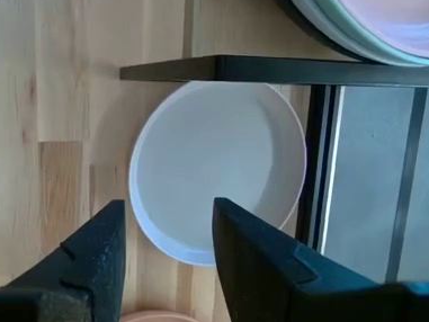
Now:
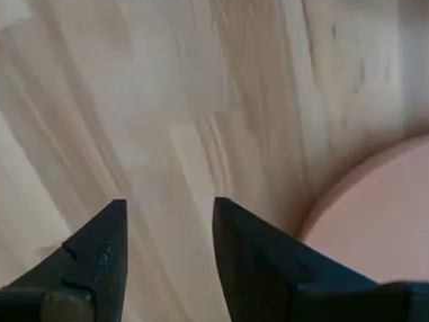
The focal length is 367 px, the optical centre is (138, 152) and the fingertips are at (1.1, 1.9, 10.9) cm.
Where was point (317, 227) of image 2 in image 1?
out of view
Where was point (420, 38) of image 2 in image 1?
[145, 254]
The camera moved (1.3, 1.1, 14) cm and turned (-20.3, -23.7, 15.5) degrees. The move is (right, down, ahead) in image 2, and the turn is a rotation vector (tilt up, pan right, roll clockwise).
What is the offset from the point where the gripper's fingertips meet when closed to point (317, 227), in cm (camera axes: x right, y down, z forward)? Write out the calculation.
Match in image 1: out of view, so can't triangulate
Estimated depth ≈ 24.5 cm
Right of the camera ≈ 12.1 cm
Down from the camera ≈ 5.0 cm
From the fingertips = (right, down, depth) - fingertips = (12.1, 5.0, 24.5) - (1.1, 1.9, 10.9) = (11.0, 3.1, 13.6) cm
Is that point where the fingertips would close? no
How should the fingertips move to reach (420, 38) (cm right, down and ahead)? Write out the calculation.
Match in image 1: (145, 254)
Lens distortion: small
With the camera's turn undone = (145, 254) rotated by (20.3, 23.7, -15.5) degrees = (316, 97)
Shift in x = 316 - 420 = -104 px
Pixels from centre = 316 - 138 = 178 px
Depth = (focal length × move right - pixels from centre × move ahead) / shift = (367 × 1.3 - 178 × 14) / (-104) = (477.1 - 2492) / (-104) = -2014.9 / (-104) = 19.4 cm
Right of the camera ≈ 15.2 cm
Down from the camera ≈ -6.1 cm
From the fingertips = (right, down, depth) - fingertips = (15.2, -6.1, 19.4) - (1.1, 1.9, 10.9) = (14.1, -8.0, 8.5) cm
Is that point where the fingertips would close? no
